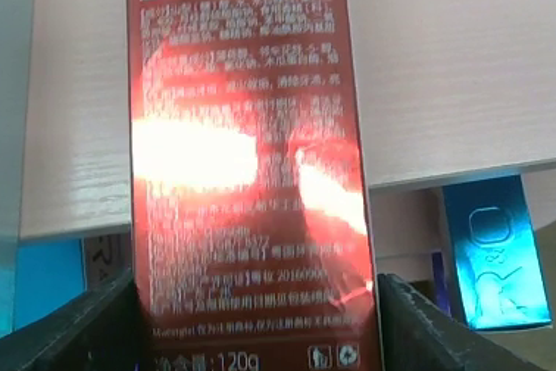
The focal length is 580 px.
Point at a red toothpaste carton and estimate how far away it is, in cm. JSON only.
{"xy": [253, 255], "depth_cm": 12.8}
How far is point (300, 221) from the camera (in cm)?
12.9
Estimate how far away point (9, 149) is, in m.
0.171
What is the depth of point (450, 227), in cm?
28.1
